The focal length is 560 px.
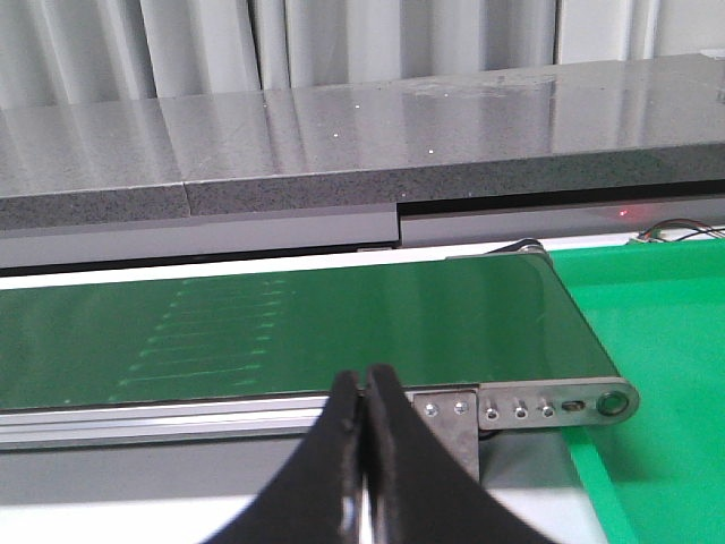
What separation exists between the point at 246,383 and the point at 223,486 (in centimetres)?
7.5

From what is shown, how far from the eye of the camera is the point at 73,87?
120.5 cm

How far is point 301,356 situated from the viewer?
33.2cm

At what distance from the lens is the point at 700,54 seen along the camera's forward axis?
1077 millimetres

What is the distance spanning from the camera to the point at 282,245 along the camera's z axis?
2.057ft

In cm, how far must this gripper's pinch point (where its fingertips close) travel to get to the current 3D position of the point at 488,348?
21.8

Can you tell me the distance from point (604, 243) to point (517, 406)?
0.355 m

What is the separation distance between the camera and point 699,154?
55.7 cm

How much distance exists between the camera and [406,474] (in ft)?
0.246

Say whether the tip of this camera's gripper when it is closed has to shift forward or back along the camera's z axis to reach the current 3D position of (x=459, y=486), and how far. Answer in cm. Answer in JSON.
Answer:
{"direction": "back", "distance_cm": 4.5}

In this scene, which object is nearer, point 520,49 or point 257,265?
point 257,265

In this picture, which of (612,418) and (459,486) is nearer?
(459,486)

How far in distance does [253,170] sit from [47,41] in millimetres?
861

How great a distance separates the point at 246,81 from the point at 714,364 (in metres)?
1.036

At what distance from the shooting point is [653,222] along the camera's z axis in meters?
0.601

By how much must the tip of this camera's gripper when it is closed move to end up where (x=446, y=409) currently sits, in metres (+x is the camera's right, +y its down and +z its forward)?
(0.044, 0.048, 0.180)

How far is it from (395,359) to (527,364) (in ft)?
0.236

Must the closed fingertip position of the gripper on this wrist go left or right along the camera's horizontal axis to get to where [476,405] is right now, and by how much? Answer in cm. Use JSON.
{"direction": "right", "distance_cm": 5.9}

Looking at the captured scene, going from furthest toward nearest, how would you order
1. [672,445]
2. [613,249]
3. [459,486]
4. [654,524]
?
[613,249], [672,445], [654,524], [459,486]

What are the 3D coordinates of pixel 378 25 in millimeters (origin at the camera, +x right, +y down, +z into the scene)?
(41, -479, 1153)

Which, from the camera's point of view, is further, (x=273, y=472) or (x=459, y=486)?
(x=273, y=472)

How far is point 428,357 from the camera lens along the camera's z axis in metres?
0.319

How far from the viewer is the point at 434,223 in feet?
2.009

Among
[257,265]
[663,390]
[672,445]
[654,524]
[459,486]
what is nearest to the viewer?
[459,486]

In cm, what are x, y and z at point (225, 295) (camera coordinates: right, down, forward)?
(-9.7, 2.7, 40.8)

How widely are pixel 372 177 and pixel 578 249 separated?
211 millimetres

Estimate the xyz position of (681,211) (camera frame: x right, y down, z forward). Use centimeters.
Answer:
(34.0, -5.0, 59.4)
